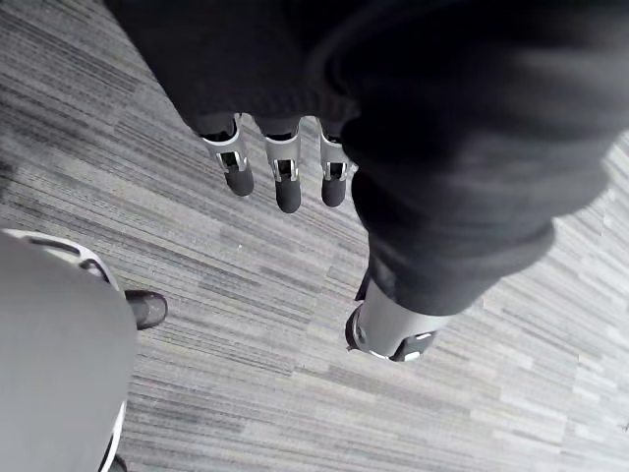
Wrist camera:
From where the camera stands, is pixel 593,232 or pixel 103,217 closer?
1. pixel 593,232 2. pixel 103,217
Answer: 2. pixel 103,217
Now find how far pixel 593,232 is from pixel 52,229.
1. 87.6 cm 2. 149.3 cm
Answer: 2. 149.3 cm
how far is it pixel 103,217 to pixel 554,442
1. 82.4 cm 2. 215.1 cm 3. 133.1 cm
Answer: 3. 133.1 cm
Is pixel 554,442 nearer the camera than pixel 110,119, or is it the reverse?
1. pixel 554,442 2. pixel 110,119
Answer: 2. pixel 110,119
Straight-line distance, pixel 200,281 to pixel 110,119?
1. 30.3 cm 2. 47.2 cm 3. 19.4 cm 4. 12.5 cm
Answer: 1. 30.3 cm
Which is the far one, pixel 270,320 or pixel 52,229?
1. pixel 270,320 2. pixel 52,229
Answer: 1. pixel 270,320
